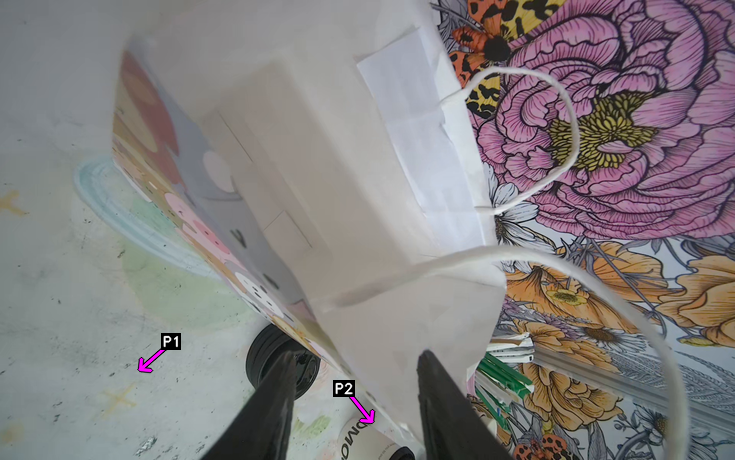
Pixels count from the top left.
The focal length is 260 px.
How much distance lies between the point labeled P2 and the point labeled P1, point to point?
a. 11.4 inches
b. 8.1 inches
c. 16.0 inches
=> c
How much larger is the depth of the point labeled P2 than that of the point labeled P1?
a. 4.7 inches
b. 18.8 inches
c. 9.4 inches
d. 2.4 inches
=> c
